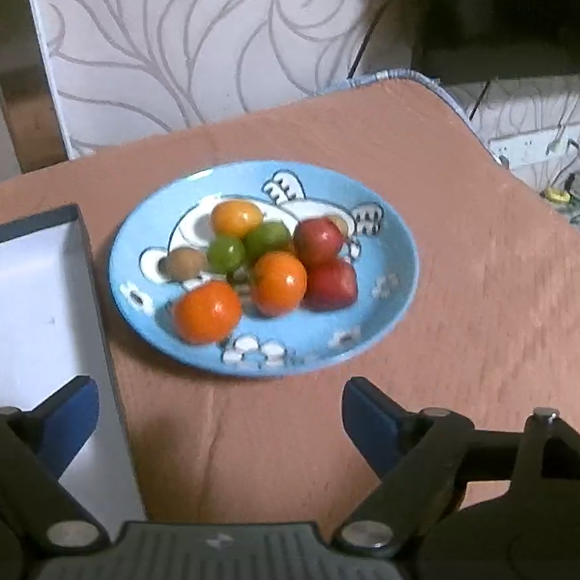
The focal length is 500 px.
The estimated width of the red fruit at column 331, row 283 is 3 centimeters.
